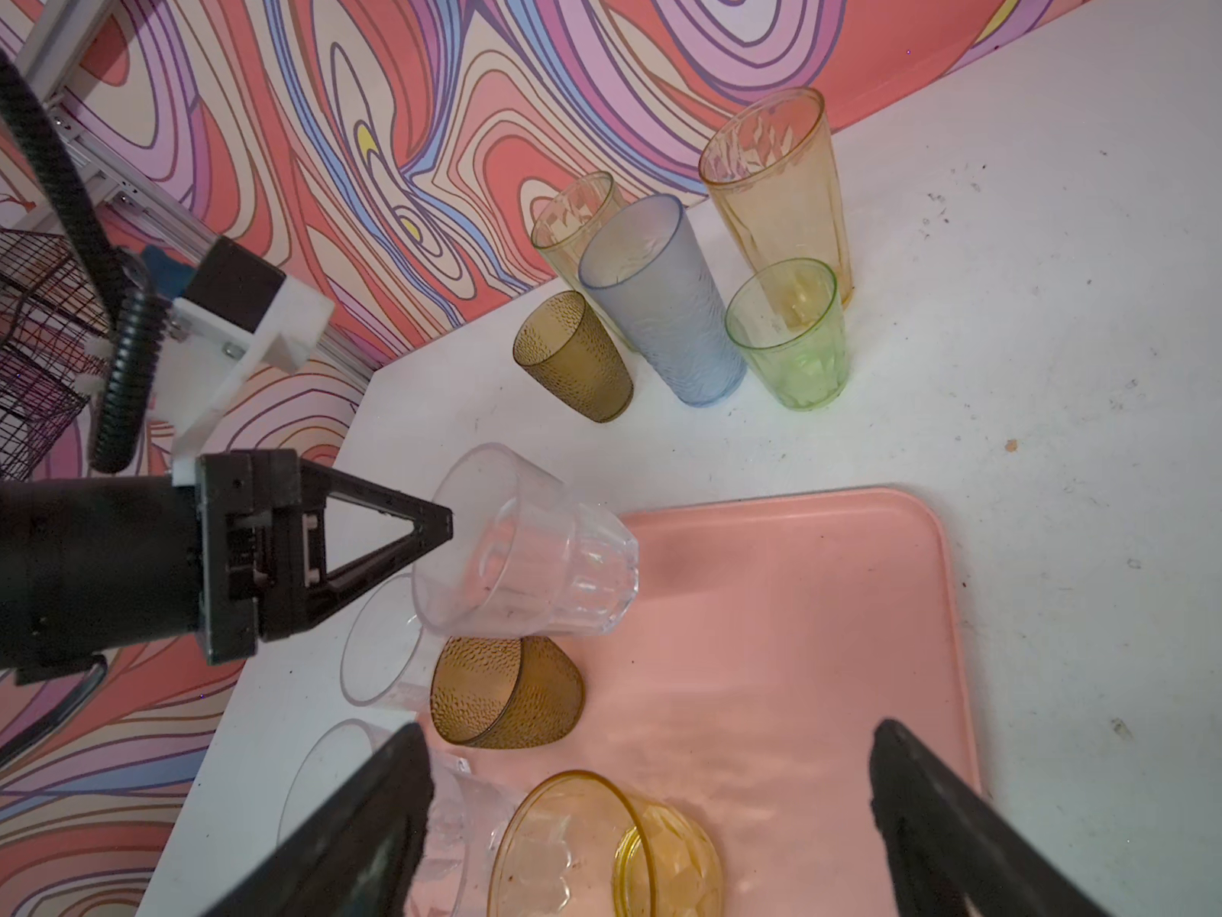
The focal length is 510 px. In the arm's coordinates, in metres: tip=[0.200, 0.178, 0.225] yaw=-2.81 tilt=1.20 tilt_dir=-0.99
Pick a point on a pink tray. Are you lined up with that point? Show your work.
Pink tray: at (785, 635)
Where the gripper would land if lowered straight down: (872, 827)
Gap right in the image ≈ -0.026 m
Gap up in the image ≈ 0.088 m
Image right, in the arm's axes = (cos(yaw), sin(yaw)) = (cos(-2.81), sin(-2.81)) = (-0.946, -0.326)
Image up, in the arm's axes = (-sin(yaw), cos(yaw)) = (0.326, -0.946)
Move = gap right × image right + gap up × image up = -0.026 × (-0.946, -0.326) + 0.088 × (0.326, -0.946) = (0.053, -0.075) m
Goal = tip + move = (0.200, 0.178) + (0.053, -0.075) = (0.253, 0.103) m
Distance to move = √(0.053² + (-0.075)²) = 0.092 m
Lined up (within 0.02 m)? 0.092 ≥ 0.02, so no
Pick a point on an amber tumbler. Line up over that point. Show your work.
Amber tumbler: at (566, 351)
Where the gripper would land if lowered straight down: (872, 827)
Gap right in the image ≈ -0.135 m
Gap up in the image ≈ 0.292 m
Image right, in the arm's axes = (cos(yaw), sin(yaw)) = (cos(-2.81), sin(-2.81)) = (-0.946, -0.326)
Image up, in the arm's axes = (-sin(yaw), cos(yaw)) = (0.326, -0.946)
Move = gap right × image right + gap up × image up = -0.135 × (-0.946, -0.326) + 0.292 × (0.326, -0.946) = (0.223, -0.232) m
Goal = tip + move = (0.200, 0.178) + (0.223, -0.232) = (0.423, -0.054) m
Distance to move = √(0.223² + (-0.232)²) = 0.322 m
Lined up to begin with (within 0.02 m)? 0.322 ≥ 0.02, so no
